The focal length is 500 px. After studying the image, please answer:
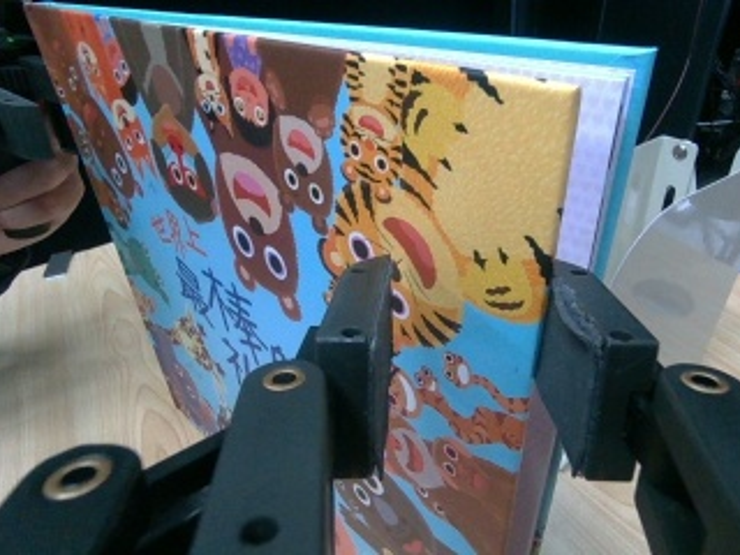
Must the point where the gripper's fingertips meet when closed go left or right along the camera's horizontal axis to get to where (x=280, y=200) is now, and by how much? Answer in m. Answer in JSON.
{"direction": "left", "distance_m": 0.041}

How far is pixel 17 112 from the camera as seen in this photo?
209mm

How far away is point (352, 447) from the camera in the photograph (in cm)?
7.3

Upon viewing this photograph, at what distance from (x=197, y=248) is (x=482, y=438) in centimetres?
14.0

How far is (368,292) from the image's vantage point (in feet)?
0.27

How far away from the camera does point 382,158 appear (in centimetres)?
9.1

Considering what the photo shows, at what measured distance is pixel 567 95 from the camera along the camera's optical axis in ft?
0.21

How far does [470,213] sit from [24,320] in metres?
0.53

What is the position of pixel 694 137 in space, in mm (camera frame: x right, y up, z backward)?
(996, 429, -1451)

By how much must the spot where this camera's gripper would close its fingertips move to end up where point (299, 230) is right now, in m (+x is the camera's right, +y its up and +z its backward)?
(-0.036, 0.019, -0.020)

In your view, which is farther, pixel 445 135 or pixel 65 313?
pixel 65 313

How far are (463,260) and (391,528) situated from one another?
133 millimetres

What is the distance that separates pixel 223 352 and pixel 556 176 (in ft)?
0.64

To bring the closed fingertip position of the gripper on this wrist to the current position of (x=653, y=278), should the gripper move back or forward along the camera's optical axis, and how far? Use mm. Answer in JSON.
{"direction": "forward", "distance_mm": 112}

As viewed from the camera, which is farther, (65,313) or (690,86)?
(690,86)

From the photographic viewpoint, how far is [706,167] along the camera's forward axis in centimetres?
155.3

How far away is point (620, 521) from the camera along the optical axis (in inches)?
10.37

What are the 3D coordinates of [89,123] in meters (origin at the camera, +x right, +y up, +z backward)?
(-0.128, 0.071, -0.241)

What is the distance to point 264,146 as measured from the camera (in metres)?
0.12

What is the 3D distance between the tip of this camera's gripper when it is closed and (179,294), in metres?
0.17

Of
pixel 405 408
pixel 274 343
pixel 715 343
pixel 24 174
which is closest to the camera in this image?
pixel 405 408

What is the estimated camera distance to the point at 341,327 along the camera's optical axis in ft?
0.23

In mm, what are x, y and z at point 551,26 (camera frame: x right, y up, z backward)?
(551, 760, -1471)

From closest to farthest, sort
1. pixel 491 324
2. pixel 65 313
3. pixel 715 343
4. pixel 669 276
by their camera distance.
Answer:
pixel 491 324, pixel 669 276, pixel 715 343, pixel 65 313

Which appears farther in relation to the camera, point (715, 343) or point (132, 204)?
point (715, 343)

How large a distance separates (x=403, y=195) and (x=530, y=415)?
4.7cm

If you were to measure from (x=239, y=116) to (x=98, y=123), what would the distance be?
14.0 cm
